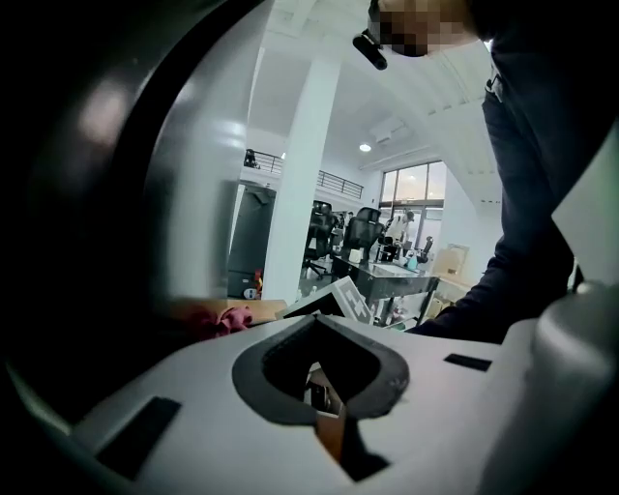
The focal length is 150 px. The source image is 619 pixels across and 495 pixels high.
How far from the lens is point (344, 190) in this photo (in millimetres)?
7109

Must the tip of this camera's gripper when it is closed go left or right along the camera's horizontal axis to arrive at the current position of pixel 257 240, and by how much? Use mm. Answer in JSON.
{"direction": "left", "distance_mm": 488}

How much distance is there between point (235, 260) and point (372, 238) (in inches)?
61.42

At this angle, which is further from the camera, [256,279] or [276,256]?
[256,279]

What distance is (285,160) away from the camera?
800 millimetres

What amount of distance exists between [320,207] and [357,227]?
611 millimetres

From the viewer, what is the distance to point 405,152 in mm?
4597

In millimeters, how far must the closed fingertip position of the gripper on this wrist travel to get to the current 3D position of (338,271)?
1079

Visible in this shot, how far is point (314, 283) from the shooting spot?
203.0cm

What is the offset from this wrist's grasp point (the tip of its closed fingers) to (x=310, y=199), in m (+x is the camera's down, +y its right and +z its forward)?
(-0.330, -0.019, 0.770)

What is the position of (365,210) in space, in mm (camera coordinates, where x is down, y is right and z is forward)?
(-413, 635, 1691)

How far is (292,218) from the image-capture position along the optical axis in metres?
0.861

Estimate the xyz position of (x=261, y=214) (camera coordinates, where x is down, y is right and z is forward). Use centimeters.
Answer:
(-26.0, -44.0, 120.6)

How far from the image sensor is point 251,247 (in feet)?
3.997

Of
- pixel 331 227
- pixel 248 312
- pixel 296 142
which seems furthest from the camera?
pixel 331 227

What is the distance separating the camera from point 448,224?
3679 mm

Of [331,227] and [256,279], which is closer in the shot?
[256,279]

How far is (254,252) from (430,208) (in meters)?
5.973

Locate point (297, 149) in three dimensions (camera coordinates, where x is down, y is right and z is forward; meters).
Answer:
(-0.571, -0.092, 0.785)

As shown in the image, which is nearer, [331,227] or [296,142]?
[296,142]

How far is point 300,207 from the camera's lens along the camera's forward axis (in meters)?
0.863

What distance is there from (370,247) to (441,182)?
197.90 inches

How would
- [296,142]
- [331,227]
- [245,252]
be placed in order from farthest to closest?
[331,227] > [245,252] > [296,142]

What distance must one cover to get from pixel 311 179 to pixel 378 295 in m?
0.830

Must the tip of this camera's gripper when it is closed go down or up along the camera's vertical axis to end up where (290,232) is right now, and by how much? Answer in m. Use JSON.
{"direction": "up", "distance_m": 0.125}

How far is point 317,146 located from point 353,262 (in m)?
0.868

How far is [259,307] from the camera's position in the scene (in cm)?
53.4
